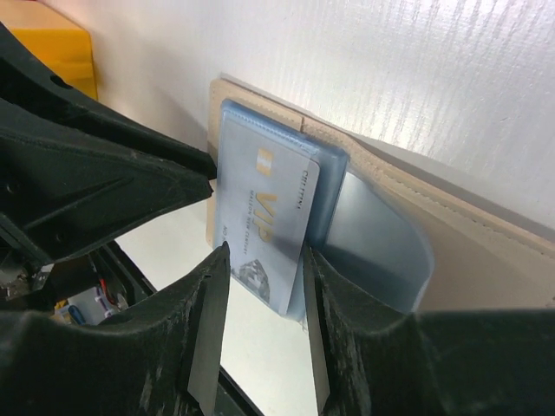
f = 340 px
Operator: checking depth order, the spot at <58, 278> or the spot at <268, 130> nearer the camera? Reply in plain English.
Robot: I'd say the spot at <268, 130>.
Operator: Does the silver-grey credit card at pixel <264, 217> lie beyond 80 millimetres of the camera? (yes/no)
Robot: Yes
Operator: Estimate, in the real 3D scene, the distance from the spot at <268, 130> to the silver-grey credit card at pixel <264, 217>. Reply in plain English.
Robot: ~41 millimetres
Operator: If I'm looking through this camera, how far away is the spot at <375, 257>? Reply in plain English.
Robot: Looks like 135 millimetres.
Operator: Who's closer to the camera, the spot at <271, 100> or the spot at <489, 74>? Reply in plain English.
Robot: The spot at <489, 74> sits closer.
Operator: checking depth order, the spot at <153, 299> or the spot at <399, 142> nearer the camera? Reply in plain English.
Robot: The spot at <153, 299>, I think.
